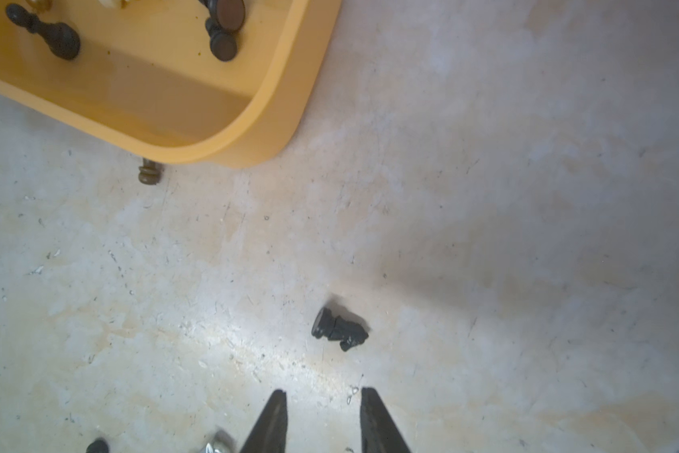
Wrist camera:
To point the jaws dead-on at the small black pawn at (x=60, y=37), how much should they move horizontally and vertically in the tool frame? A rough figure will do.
left: 7 in, up: 5 in
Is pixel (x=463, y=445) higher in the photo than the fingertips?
no
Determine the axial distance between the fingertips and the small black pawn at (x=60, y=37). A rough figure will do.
around 6 in
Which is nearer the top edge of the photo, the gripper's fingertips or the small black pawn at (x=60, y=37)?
the small black pawn at (x=60, y=37)
